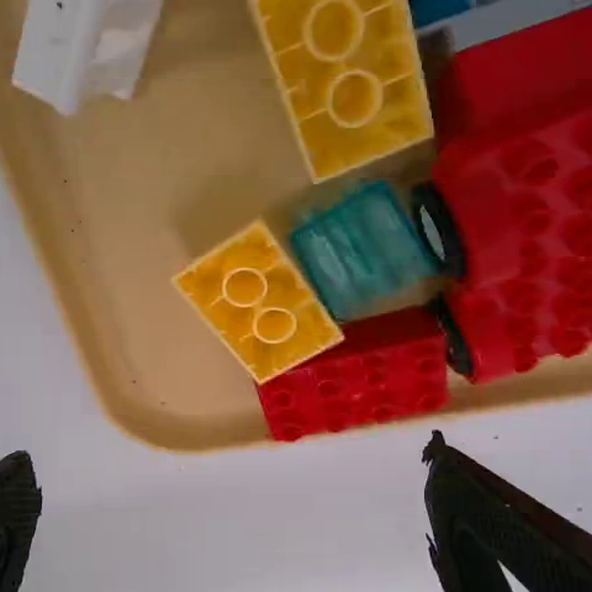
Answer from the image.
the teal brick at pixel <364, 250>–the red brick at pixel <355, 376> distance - 0.044 m.
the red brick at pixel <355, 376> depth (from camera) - 0.162 m.
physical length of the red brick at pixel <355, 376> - 0.063 m.
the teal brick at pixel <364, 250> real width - 0.034 m.
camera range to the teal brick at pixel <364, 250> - 0.146 m.
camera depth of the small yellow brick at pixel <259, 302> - 0.147 m.
